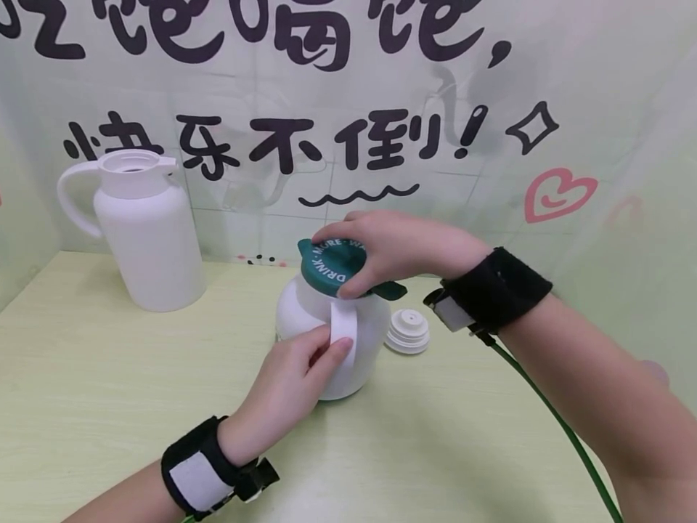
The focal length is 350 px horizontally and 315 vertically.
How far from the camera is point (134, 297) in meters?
0.55

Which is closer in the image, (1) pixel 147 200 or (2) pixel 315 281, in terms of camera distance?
(2) pixel 315 281

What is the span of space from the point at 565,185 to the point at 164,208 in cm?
63.8

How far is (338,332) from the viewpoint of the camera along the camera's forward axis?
1.121 ft

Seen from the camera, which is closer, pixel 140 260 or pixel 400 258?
pixel 400 258

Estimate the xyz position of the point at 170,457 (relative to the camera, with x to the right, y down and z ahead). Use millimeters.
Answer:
(-146, 178, 275)

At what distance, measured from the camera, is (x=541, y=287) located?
0.28 m

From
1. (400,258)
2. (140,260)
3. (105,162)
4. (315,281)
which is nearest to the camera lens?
(400,258)

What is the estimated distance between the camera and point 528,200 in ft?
2.06

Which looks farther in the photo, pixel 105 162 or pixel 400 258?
pixel 105 162

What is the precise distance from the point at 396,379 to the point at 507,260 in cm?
33.7

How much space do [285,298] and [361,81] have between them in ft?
1.08

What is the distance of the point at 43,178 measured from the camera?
1.767 ft

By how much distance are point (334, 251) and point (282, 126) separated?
24.8 centimetres

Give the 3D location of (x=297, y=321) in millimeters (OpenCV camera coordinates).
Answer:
(-58, 75, 390)

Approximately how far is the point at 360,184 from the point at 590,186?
0.39 metres

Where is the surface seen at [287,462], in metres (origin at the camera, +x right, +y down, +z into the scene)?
(-0.079, 0.283, 0.439)

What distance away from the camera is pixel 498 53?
45.8cm

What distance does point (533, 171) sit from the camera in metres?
0.58

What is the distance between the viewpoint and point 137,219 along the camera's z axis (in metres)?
0.47

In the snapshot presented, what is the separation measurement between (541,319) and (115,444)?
495 millimetres

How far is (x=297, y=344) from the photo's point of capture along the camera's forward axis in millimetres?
318

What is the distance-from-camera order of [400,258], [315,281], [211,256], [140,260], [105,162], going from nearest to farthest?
[400,258], [315,281], [105,162], [140,260], [211,256]
